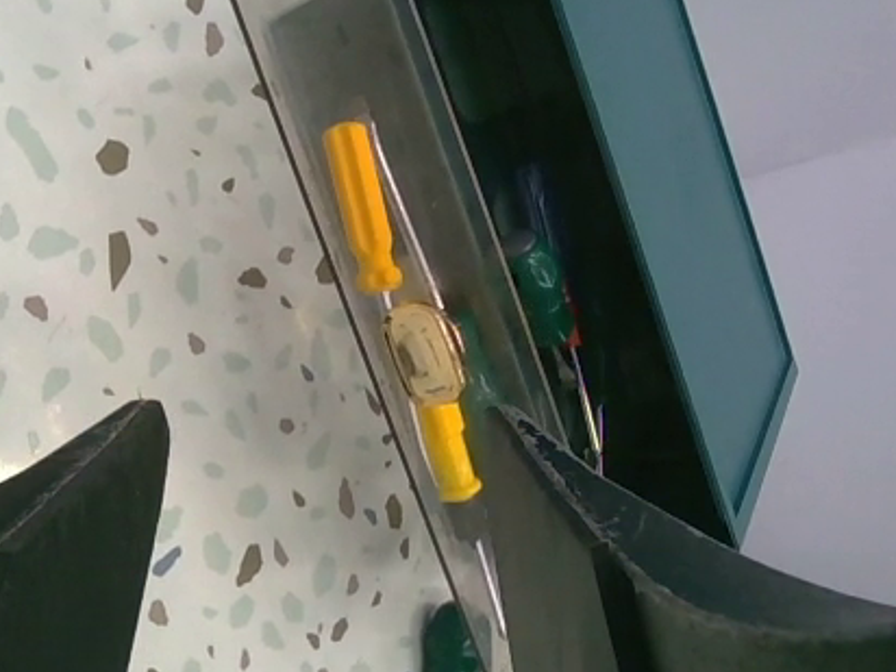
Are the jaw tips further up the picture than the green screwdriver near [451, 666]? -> Yes
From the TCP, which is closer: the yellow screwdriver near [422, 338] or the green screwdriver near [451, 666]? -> The yellow screwdriver
